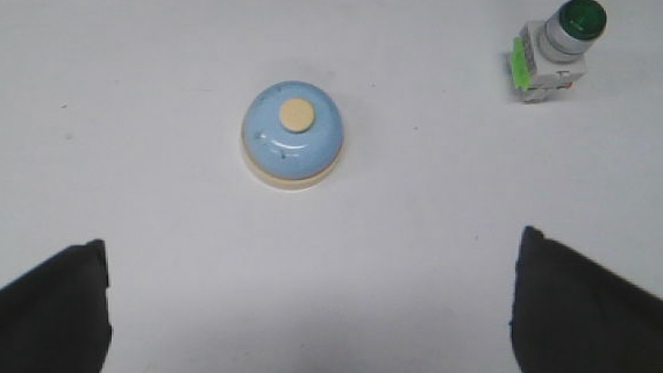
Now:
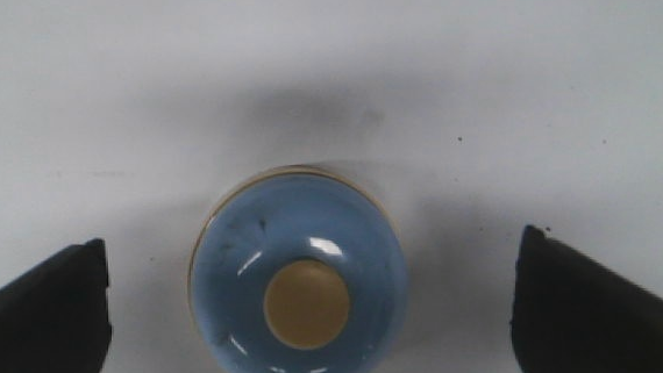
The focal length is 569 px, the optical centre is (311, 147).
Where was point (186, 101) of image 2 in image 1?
[243, 60]
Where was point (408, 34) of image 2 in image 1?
[349, 38]
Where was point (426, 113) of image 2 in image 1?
[357, 72]
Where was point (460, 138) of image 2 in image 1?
[374, 85]
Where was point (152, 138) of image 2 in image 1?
[226, 75]
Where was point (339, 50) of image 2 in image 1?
[316, 43]
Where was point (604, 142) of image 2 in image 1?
[445, 90]
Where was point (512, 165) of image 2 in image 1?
[399, 98]
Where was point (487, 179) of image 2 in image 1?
[387, 103]
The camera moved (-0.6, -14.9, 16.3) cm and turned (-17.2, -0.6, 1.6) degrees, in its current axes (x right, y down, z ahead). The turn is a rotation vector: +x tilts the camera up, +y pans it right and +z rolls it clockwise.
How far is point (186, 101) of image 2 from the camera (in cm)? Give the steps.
In image 1: (243, 60)
Lens distortion: small
Without the rotation = (243, 60) rotated by (17.2, 0.6, -1.6) degrees = (238, -127)
Disparity in y = -127 − 101 = -228 px
Pixels from centre = -127 − 147 = -274 px
Depth = (focal length × move down − pixels from centre × move ahead) / disparity = (569 × (-14.9) − (-274) × 16.3) / (-228) = (-8478.1 − (-4466.2)) / (-228) = -4011.9 / (-228) = 17.6 cm
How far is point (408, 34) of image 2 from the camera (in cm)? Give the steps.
In image 1: (349, 38)
Lens distortion: small
Without the rotation = (349, 38) rotated by (17.2, 0.6, -1.6) degrees = (354, -158)
Disparity in y = -158 − 34 = -192 px
Pixels from centre = -158 − 147 = -305 px
Depth = (focal length × move down − pixels from centre × move ahead) / disparity = (569 × (-14.9) − (-305) × 16.3) / (-192) = (-8478.1 − (-4971.5)) / (-192) = -3506.6 / (-192) = 18.3 cm
